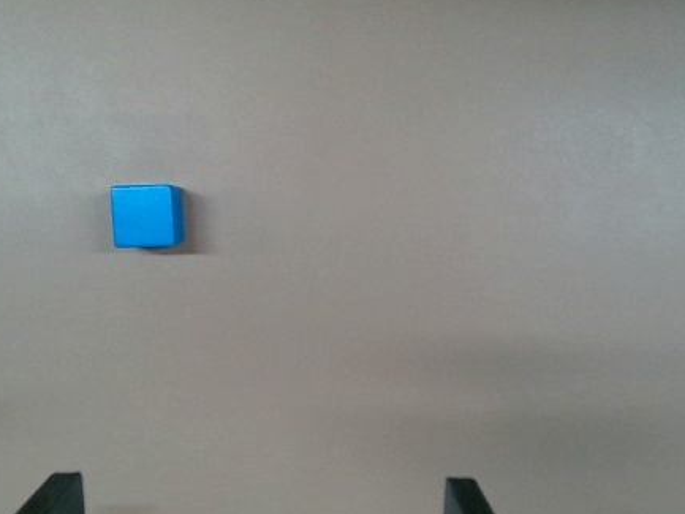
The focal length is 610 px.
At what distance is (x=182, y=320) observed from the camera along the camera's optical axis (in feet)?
1.772

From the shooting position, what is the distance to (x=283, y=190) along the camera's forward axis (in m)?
0.539

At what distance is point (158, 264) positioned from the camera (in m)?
0.534

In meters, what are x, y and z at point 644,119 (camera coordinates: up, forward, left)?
(0.123, 0.562, -0.270)

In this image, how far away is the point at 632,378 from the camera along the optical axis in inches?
22.89

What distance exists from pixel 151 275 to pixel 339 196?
0.593 feet

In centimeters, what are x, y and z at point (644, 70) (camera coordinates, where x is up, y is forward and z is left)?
(16.6, 55.8, -26.8)

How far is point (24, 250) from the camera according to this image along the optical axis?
1.717 feet

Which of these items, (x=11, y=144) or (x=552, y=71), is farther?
(x=552, y=71)

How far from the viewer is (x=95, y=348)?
536 mm

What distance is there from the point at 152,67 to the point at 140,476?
0.368m

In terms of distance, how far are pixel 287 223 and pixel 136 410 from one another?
218mm

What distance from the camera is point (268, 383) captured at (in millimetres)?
552

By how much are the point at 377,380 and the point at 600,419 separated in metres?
0.215

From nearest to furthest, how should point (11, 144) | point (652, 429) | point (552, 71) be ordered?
point (11, 144) < point (552, 71) < point (652, 429)

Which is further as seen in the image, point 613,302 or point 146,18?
point 613,302

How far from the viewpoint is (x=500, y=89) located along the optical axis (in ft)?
1.799

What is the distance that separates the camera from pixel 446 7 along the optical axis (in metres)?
0.539

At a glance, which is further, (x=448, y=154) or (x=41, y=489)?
(x=448, y=154)

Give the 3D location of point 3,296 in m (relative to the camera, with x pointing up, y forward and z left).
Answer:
(-0.035, 0.525, 0.300)

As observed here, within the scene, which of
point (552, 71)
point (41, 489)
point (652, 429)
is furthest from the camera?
point (652, 429)

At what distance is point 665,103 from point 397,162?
0.246 metres

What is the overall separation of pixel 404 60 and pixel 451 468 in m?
0.374
